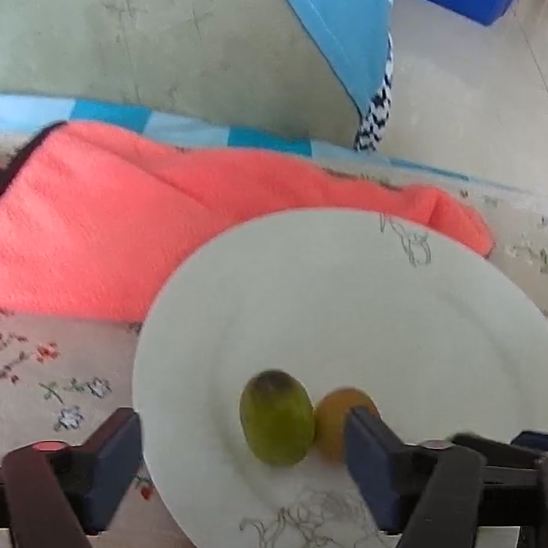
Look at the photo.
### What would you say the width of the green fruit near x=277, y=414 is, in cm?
approximately 2.6 cm

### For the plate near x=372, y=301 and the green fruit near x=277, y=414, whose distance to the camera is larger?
the plate

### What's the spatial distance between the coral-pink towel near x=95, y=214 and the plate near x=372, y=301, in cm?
approximately 13.9 cm

